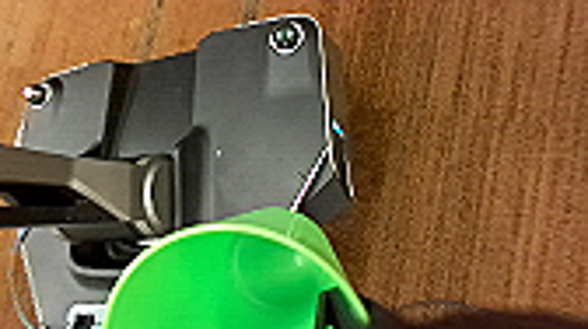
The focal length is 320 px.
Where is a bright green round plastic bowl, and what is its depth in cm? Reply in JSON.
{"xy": [236, 250], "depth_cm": 18.1}
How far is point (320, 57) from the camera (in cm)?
48.0
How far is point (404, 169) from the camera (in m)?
0.68
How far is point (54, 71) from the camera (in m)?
1.05
